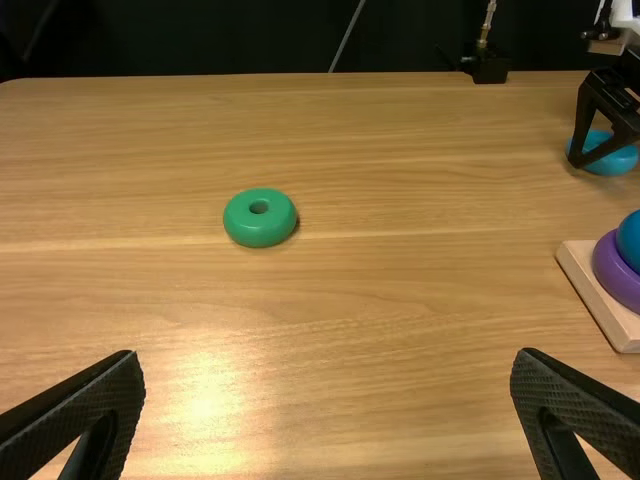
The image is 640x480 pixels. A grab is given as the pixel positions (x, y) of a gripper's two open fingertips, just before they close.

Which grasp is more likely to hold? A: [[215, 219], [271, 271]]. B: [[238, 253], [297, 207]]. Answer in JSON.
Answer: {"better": "B", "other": "slips"}

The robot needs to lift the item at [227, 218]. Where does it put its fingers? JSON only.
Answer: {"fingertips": [[211, 229], [309, 217]]}

